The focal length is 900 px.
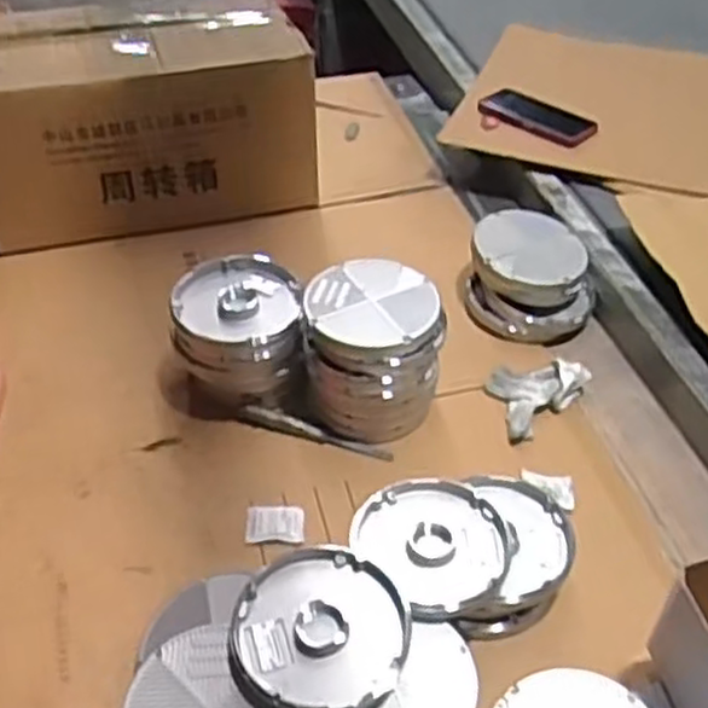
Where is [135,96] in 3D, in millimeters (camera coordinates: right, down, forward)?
(-279, -328, 1201)

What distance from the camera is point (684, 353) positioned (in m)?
1.059

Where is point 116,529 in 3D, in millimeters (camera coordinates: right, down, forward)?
(-242, 180, 917)

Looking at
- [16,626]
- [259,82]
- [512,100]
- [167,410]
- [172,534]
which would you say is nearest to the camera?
[16,626]

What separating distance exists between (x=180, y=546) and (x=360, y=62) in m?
2.121

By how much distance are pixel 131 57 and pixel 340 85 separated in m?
0.554

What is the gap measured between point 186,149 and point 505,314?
1.604ft

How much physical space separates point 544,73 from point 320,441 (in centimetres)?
93.9

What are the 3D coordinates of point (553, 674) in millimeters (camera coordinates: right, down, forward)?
(168, 269, 731)

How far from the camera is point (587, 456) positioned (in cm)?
100.6

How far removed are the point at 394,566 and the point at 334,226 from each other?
2.255 ft

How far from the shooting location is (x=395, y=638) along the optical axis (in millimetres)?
740

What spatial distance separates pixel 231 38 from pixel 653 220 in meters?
0.622

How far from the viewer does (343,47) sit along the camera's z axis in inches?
108.49

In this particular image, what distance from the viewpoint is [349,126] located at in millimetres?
1594

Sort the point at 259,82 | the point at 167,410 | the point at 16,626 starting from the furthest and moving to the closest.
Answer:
the point at 259,82, the point at 167,410, the point at 16,626

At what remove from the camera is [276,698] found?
678 millimetres

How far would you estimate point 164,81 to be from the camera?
1203 mm

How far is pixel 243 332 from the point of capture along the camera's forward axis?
3.277ft

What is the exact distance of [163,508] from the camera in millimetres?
945

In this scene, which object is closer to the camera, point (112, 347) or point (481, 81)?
point (112, 347)

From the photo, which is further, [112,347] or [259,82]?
[259,82]

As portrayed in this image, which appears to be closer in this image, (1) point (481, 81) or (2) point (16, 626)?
(2) point (16, 626)
